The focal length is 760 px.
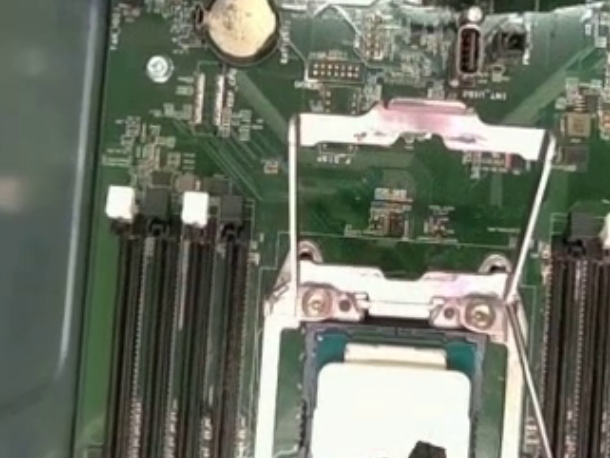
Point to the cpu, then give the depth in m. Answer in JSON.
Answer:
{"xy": [392, 407], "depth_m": 0.213}

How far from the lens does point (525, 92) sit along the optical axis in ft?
0.715

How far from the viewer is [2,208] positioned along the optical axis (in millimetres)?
176

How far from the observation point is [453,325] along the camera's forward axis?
0.215 m

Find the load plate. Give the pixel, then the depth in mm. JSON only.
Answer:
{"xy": [419, 128], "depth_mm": 218}

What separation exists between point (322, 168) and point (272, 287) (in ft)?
0.124

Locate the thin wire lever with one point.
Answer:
(546, 451)

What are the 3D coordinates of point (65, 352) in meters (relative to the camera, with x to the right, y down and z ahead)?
(-0.067, 0.035, 0.219)

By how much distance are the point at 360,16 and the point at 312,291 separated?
8.2 cm

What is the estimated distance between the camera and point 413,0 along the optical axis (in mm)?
219

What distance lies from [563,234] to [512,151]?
28mm

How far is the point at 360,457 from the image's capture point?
0.688ft

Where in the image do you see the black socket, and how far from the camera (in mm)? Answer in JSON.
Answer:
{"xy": [305, 411], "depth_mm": 220}

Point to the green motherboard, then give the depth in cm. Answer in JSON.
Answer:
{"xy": [373, 4], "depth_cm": 22.0}

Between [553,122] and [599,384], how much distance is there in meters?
0.077

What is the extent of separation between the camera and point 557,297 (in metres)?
0.215

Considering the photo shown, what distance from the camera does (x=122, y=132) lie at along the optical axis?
225 mm

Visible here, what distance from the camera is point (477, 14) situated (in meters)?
0.207

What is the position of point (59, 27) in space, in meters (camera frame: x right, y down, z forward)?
(-0.064, -0.053, 0.198)
